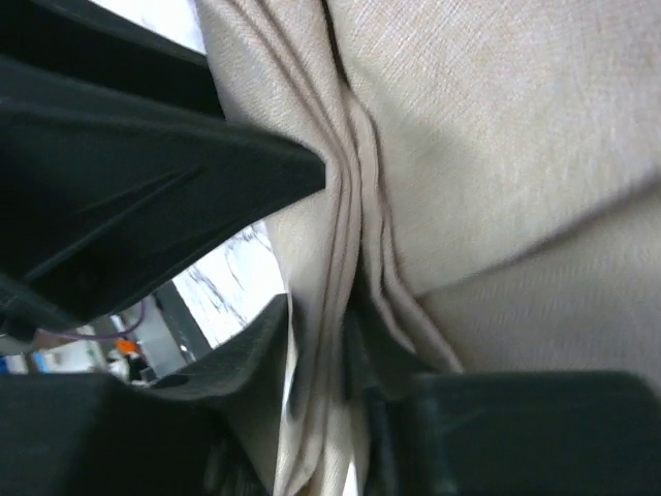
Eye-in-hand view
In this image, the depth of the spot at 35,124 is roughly 0.079 meters.
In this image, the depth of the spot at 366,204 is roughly 0.121 meters.
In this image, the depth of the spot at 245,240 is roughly 0.225 meters.
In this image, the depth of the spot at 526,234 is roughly 0.089 meters.
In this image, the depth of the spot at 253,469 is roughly 0.084 meters.
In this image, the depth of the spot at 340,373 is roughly 0.129 meters.
